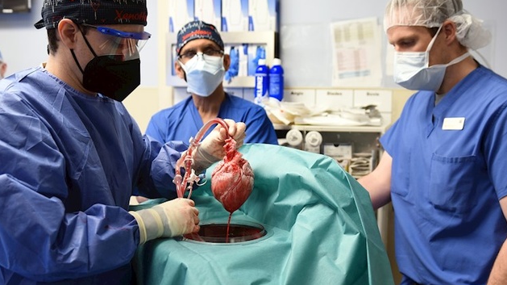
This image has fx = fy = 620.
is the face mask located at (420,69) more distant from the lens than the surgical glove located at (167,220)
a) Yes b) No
a) Yes
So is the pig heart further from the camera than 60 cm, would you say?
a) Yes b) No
a) Yes
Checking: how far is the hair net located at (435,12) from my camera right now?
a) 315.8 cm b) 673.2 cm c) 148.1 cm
c) 148.1 cm
